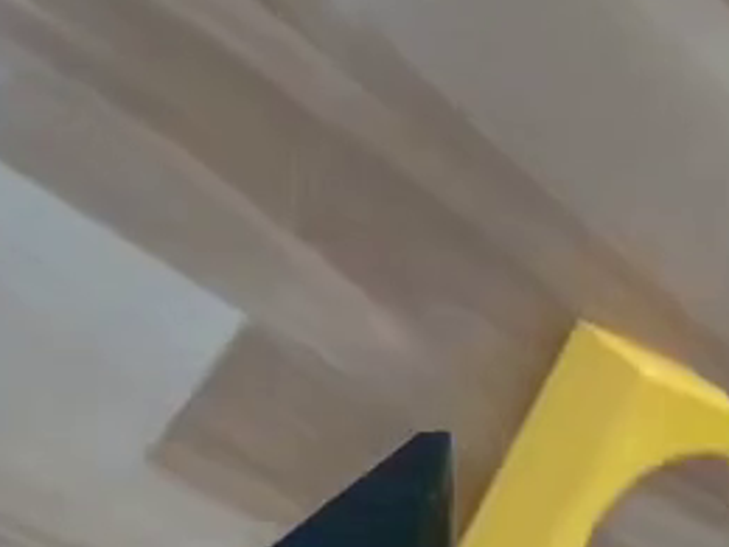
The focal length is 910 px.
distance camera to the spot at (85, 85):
15.6 cm
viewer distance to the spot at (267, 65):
16.0 cm
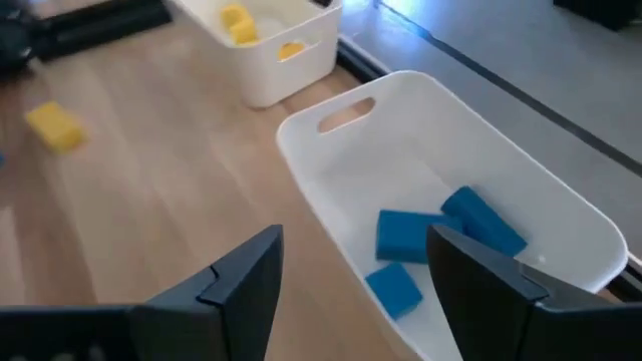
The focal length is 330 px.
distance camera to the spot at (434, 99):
26.9 cm
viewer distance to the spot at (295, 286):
25.3 cm
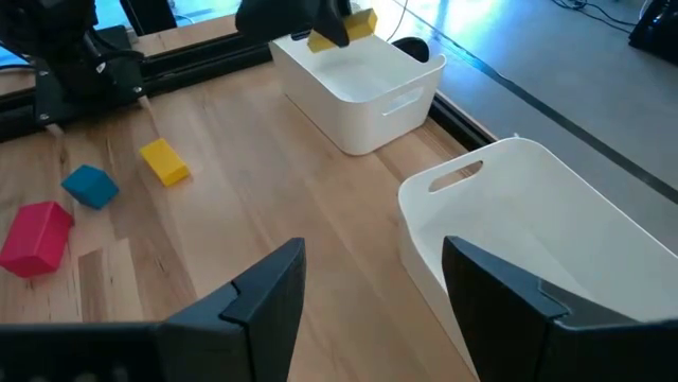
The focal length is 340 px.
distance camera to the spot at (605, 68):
203.0 cm
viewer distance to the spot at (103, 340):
3.6 cm
